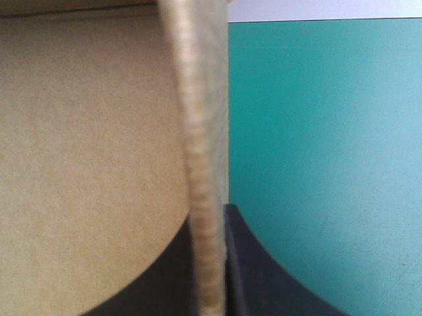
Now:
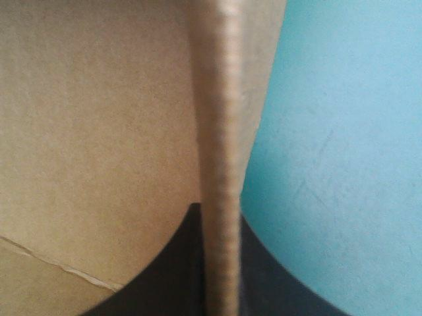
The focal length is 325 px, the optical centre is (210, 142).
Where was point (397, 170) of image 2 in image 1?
[385, 254]
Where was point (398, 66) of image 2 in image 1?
[377, 165]
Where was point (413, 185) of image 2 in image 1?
[400, 268]
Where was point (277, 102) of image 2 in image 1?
[281, 198]
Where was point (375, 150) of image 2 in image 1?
[364, 237]
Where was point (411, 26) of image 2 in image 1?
[385, 131]
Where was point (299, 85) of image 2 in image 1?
[298, 184]
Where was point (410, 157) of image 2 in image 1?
[395, 243]
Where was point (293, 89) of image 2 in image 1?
[293, 187]
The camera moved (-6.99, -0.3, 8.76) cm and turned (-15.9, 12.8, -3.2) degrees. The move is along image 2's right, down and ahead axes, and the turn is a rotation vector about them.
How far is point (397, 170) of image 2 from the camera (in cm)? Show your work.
Match in image 1: (385, 254)
Lens distortion: small
Corrected for the turn = (385, 254) rotated by (15.9, -12.8, 3.2) degrees = (290, 161)
Parallax in x = 290 - 397 = -107 px
Pixels from centre = 290 - 210 = 80 px
Depth = (focal length * move right - pixels from centre * move ahead) / parallax = (325 * (-6.99) - 80 * 8.76) / (-107) = (-2271.75 - 700.8) / (-107) = -2972.55 / (-107) = 27.8 cm
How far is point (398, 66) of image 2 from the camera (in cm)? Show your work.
Match in image 1: (377, 165)
Lens distortion: small
Corrected for the turn = (377, 165) rotated by (15.9, -12.8, 3.2) degrees = (296, 82)
Parallax in x = 296 - 398 = -102 px
Pixels from centre = 296 - 210 = 86 px
Depth = (focal length * move right - pixels from centre * move ahead) / parallax = (325 * (-6.99) - 86 * 8.76) / (-102) = (-2271.75 - 753.36) / (-102) = -3025.11 / (-102) = 29.7 cm
